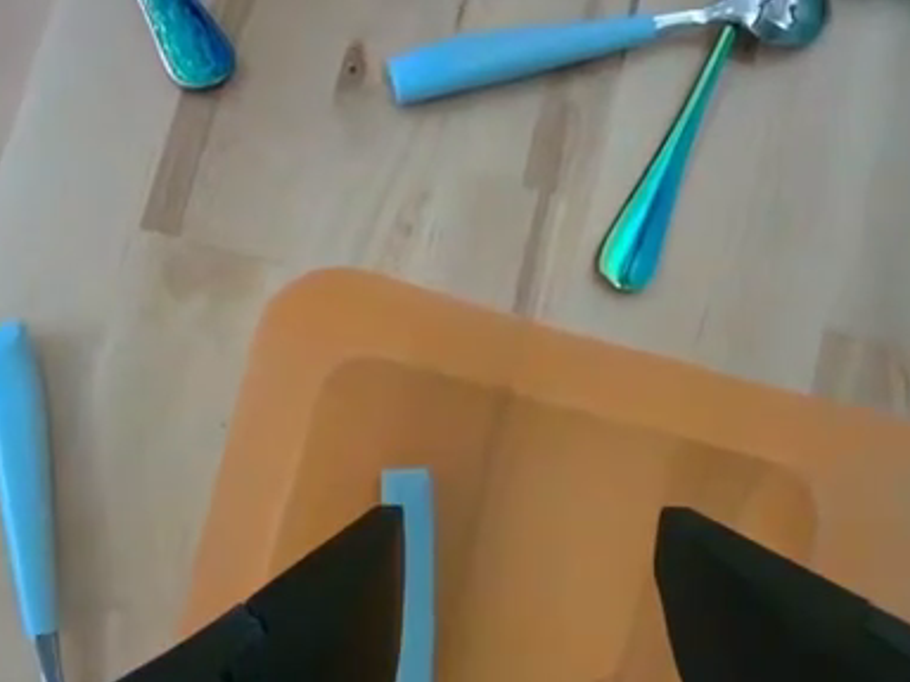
jaws-to-long thin handle at 633,242 translation (cm; use signs: + is right and down and forward) ... 4.4, -2.0, 15.2
left-right and up-down from the gripper's centerline to the pale blue handle at 482,58 (cm; count right and down as positive) ... -0.5, -7.6
the pale blue handle at 482,58 offset from the fingertips along pointing direction (cm) ... 16.3
